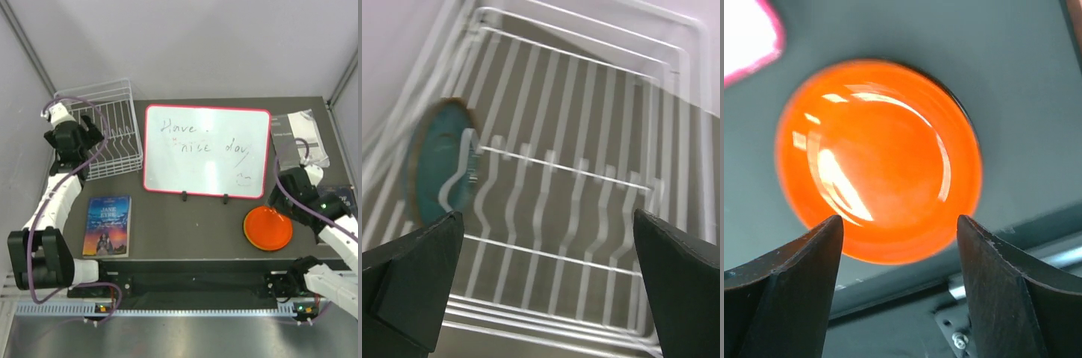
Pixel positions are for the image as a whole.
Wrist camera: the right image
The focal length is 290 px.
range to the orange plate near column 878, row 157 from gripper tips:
0.089 meters
